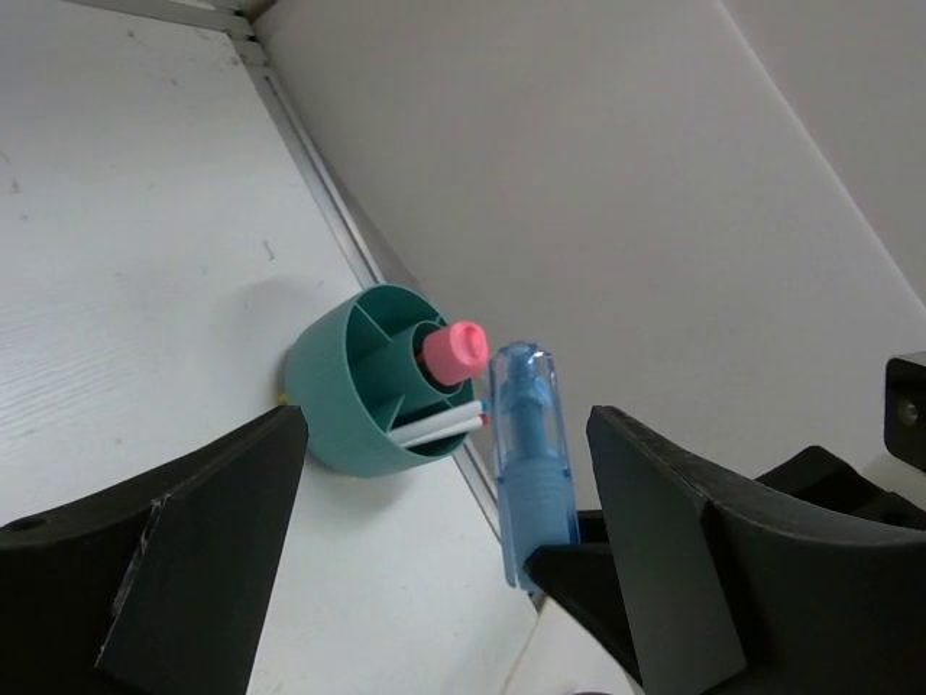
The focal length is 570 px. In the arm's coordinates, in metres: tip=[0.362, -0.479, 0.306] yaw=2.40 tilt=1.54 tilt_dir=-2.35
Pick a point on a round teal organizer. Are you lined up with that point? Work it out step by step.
Round teal organizer: pixel (345, 409)
Spot straight below the gripper: (44, 595)
Gap right in the picture ≈ 0.113 m
Gap up in the picture ≈ 0.134 m
Picture right, in the arm's axes = (cos(yaw), sin(yaw)) = (cos(2.40), sin(2.40)) = (-0.737, 0.675)
Picture up, in the arm's axes = (-sin(yaw), cos(yaw)) = (-0.675, -0.737)
Move = gap right × picture right + gap up × picture up = 0.113 × (-0.737, 0.675) + 0.134 × (-0.675, -0.737) = (-0.174, -0.022) m
New position = tip + move = (0.362, -0.479) + (-0.174, -0.022) = (0.188, -0.501) m
Distance to move = √((-0.174)² + (-0.022)²) = 0.175 m
Lined up (within 0.02 m)? 0.175 ≥ 0.02, so no
